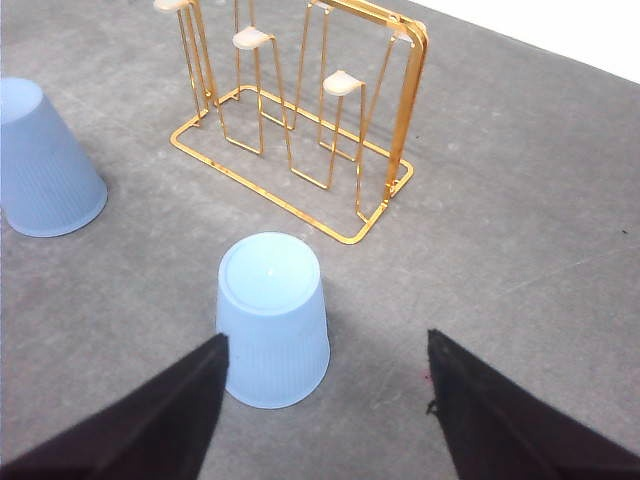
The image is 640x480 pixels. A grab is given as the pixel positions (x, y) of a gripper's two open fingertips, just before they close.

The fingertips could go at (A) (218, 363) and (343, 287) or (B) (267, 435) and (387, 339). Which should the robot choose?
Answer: A

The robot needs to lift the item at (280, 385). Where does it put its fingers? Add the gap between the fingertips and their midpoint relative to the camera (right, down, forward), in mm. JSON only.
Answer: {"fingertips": [[200, 318], [337, 305]], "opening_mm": 81, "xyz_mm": [-34, 44, 268]}

